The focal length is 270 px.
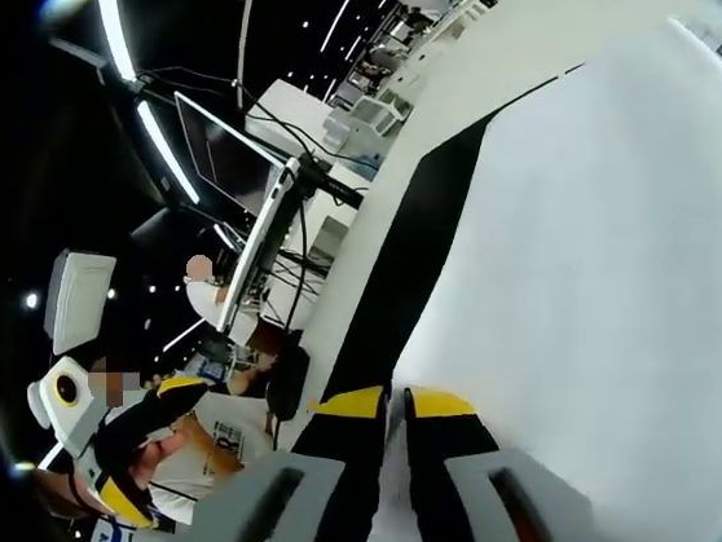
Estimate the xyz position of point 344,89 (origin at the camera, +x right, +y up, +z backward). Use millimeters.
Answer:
(-377, 3279, -4180)

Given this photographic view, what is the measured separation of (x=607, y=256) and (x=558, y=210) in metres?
0.035

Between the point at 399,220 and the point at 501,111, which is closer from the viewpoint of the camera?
the point at 501,111

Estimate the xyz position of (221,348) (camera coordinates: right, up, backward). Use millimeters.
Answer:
(-2954, -1604, -5058)

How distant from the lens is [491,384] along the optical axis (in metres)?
0.085

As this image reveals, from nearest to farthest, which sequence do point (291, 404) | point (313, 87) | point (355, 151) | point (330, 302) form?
point (291, 404) < point (330, 302) < point (355, 151) < point (313, 87)

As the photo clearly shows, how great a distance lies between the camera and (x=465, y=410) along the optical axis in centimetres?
8.3

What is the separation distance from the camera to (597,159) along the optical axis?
0.243ft

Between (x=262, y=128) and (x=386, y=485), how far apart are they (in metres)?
4.608

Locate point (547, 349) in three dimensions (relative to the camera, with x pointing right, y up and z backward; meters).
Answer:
(0.059, -0.026, -0.070)

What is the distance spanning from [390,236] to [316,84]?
18.092 ft

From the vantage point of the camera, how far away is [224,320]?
0.317m

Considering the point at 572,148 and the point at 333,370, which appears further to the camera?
the point at 333,370

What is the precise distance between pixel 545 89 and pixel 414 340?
0.619 feet

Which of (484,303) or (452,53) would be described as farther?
(452,53)

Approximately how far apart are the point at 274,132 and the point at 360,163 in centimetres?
146.0

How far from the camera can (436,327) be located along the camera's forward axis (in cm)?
13.3

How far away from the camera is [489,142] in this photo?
166mm

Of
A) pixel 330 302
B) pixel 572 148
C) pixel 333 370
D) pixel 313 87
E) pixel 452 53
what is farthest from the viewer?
pixel 313 87

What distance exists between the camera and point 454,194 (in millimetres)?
182

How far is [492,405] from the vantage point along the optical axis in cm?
8.0

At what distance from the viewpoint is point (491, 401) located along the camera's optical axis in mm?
81

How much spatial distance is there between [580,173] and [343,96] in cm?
521.5
